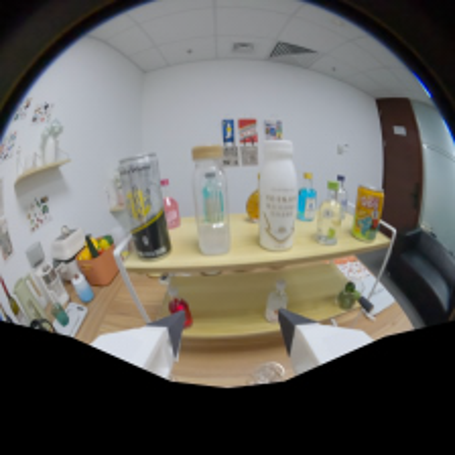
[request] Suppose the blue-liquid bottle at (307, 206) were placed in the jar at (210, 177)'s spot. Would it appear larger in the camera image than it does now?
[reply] yes
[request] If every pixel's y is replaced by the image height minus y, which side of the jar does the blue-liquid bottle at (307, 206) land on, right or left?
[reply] right
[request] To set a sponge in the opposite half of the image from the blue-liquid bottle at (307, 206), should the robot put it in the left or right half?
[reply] left
